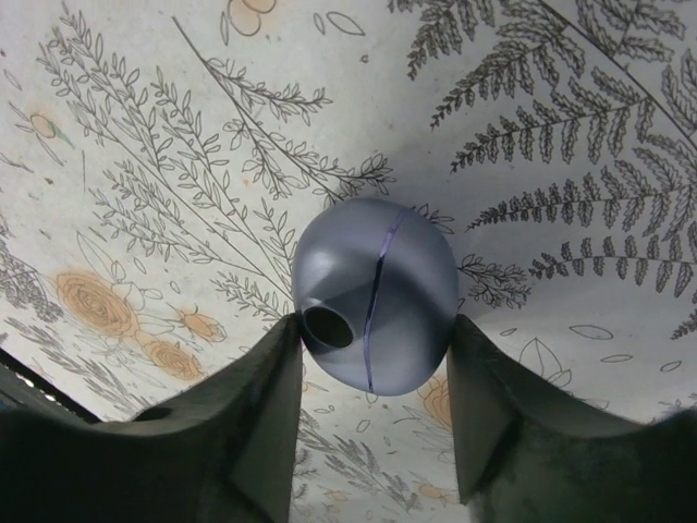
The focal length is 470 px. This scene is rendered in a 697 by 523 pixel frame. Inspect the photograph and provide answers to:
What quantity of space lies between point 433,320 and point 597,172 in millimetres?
54

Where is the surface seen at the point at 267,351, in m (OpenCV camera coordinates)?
(-0.018, 0.020, 0.108)

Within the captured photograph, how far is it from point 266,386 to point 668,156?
0.10m

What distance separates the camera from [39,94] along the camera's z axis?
0.494 feet

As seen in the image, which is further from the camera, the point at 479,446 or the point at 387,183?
the point at 387,183

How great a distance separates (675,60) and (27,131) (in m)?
0.19

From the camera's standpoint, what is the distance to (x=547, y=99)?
0.10m

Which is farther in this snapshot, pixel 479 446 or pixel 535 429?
pixel 479 446

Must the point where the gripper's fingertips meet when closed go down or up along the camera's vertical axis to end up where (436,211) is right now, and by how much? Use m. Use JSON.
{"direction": "up", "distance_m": 0.034}

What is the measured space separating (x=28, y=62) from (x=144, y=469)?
14.4 cm

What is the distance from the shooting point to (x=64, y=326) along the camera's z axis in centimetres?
23.9

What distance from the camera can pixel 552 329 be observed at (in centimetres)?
14.1

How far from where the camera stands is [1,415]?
3.5 cm

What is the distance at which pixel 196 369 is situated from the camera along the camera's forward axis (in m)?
0.22

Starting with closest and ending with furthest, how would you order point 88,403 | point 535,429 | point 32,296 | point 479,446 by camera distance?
1. point 535,429
2. point 479,446
3. point 32,296
4. point 88,403

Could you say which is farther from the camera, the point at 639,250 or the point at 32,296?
the point at 32,296

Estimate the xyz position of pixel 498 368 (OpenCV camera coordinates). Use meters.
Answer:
(0.030, 0.022, 0.093)

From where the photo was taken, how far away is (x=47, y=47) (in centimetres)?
13.8

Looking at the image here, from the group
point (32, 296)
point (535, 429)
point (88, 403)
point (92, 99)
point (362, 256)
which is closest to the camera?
point (535, 429)

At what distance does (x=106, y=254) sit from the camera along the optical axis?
0.19m

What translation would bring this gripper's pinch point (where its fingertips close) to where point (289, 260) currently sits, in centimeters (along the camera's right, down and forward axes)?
(-2.9, -2.0, 1.1)

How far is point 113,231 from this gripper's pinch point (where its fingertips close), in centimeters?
10.6

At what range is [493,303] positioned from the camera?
5.60 inches

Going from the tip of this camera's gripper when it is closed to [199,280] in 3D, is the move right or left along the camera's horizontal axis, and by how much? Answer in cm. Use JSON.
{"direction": "left", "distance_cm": 6.5}

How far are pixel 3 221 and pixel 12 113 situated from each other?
60 millimetres

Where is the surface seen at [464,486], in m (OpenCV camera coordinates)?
(0.027, 0.053, 0.108)

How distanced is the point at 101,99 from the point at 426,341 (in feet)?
0.39
